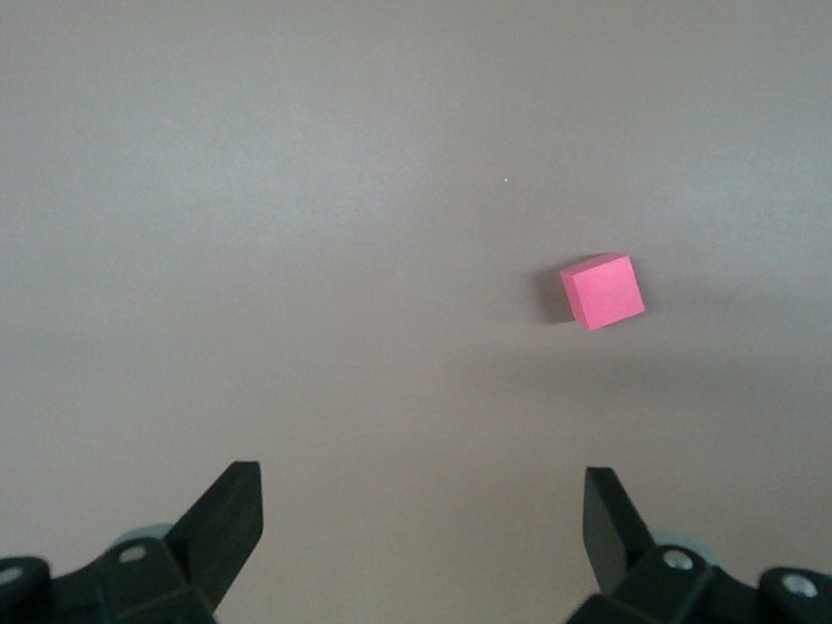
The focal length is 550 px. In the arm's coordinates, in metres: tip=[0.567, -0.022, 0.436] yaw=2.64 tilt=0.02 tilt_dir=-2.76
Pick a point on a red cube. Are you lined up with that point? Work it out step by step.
Red cube: pixel (601, 291)
Going straight down, the gripper lands at: (444, 317)
Gap right in the image ~ 0.157 m
Gap up in the image ~ 0.030 m
Image right, in the arm's axes = (cos(yaw), sin(yaw)) = (cos(2.64), sin(2.64)) = (-0.877, 0.481)
Image up, in the arm's axes = (-sin(yaw), cos(yaw)) = (-0.481, -0.877)
Move = gap right * image right + gap up * image up = 0.157 * (-0.877, 0.481) + 0.030 * (-0.481, -0.877) = (-0.152, 0.049) m
Goal = tip + move = (0.567, -0.022) + (-0.152, 0.049) = (0.415, 0.027) m
Length of the move = sqrt((-0.152)**2 + 0.049**2) = 0.160 m
Lined up (within 0.02 m)? 0.160 >= 0.02, so no
